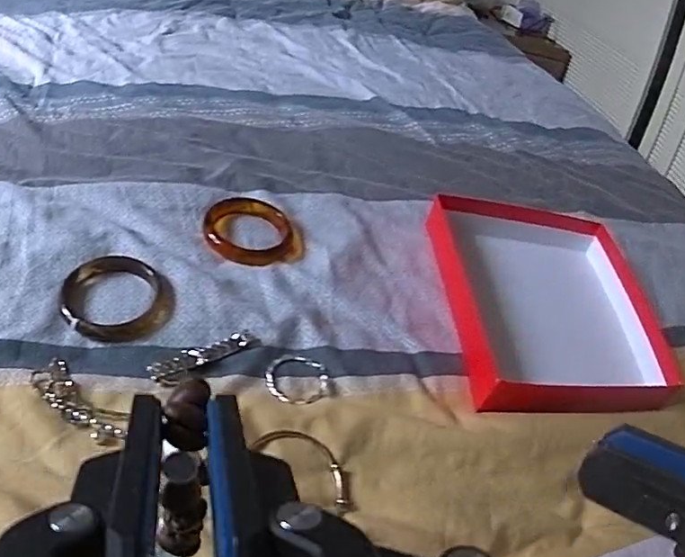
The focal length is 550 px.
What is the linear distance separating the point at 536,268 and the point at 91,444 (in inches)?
16.62

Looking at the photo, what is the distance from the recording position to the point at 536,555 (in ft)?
1.015

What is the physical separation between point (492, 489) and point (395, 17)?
1.132 m

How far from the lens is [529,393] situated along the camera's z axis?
14.42 inches

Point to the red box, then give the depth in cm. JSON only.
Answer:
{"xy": [549, 312], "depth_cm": 48.1}

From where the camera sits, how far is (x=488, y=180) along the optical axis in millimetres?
628

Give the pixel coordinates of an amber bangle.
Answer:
(253, 231)

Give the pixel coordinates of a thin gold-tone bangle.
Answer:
(306, 452)

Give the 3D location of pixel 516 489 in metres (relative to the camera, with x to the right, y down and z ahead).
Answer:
(0.123, 0.136, 0.337)

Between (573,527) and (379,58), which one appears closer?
(573,527)

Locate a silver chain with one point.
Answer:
(73, 398)

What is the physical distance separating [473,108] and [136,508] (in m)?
0.833

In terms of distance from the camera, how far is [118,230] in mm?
410

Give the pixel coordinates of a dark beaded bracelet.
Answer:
[182, 425]

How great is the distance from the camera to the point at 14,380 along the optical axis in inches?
11.63

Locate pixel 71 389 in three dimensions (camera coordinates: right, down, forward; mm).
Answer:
(-163, 70, 304)

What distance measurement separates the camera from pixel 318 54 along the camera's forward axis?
85.0cm

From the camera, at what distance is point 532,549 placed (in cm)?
31.2

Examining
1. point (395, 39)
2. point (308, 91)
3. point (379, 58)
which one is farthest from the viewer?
point (395, 39)

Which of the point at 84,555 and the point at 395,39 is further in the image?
the point at 395,39

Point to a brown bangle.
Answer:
(115, 297)

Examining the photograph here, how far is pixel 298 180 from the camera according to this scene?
532mm

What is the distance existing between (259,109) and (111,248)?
1.055 feet
